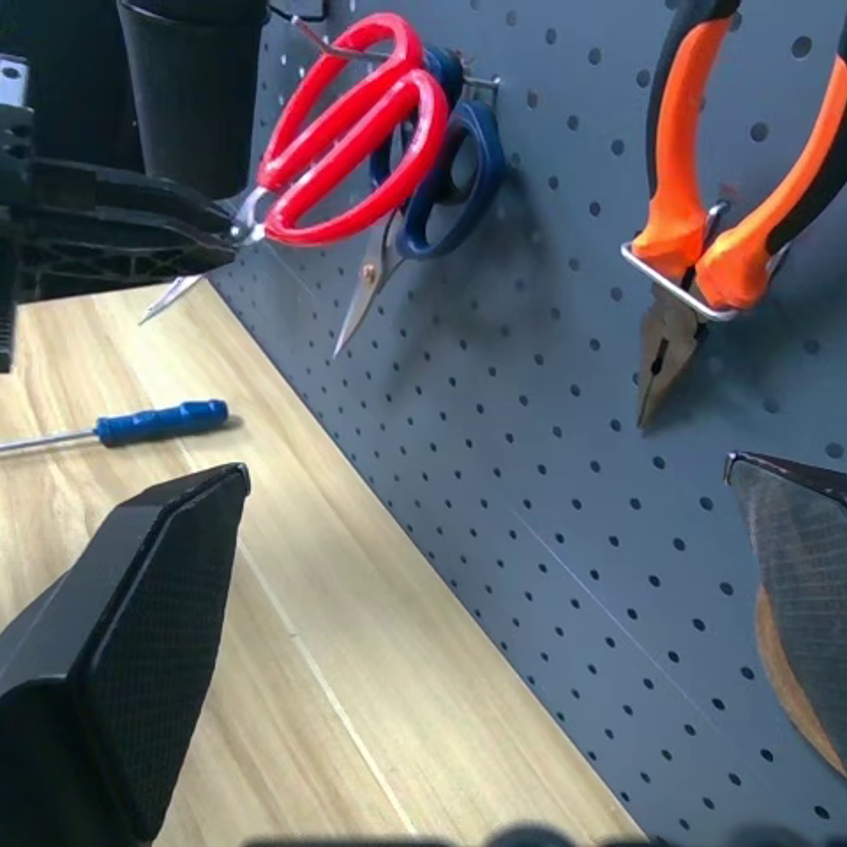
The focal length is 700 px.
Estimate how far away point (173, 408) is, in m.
0.49
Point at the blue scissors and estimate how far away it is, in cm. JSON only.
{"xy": [401, 239], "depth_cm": 31.4}
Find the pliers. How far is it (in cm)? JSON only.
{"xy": [729, 269], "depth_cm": 19.8}
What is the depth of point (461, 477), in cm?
38.5
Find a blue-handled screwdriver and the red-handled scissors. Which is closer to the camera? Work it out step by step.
Blue-handled screwdriver: pixel (189, 419), depth ≈ 48.7 cm
Red-handled scissors: pixel (311, 159), depth ≈ 26.4 cm
Depths: 26.4 < 48.7
Closer to the camera: red-handled scissors
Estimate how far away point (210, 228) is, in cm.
27.3
